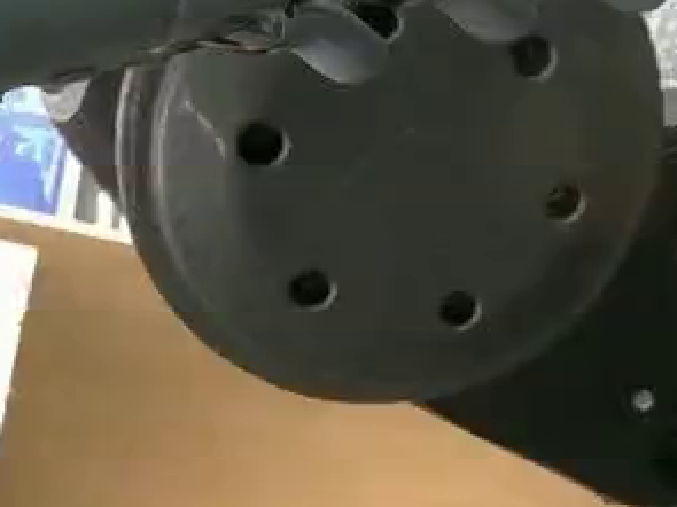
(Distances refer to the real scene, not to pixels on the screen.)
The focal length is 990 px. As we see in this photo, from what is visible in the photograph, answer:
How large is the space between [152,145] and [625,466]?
19.8 centimetres

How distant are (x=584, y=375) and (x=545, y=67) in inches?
5.19

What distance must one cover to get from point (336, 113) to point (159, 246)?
44mm

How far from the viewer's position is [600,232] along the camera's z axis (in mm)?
211

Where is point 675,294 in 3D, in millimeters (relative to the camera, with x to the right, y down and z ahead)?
(106, 13, 296)

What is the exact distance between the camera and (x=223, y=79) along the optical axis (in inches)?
7.37

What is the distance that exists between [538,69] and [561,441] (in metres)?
0.15

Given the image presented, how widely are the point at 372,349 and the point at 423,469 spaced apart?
681 mm

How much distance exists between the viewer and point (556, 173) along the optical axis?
0.20 meters

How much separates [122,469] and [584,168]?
67.0cm

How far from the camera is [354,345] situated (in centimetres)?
21.0

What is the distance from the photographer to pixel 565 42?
191 millimetres

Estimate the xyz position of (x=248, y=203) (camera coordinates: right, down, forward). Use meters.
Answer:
(-0.016, -0.010, 0.195)

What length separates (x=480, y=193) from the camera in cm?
20.1

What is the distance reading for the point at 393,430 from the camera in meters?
0.85

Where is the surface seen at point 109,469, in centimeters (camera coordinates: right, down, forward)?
(-17.6, 16.9, 80.7)

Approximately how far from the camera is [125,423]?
793 mm

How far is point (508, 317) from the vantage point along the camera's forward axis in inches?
8.45
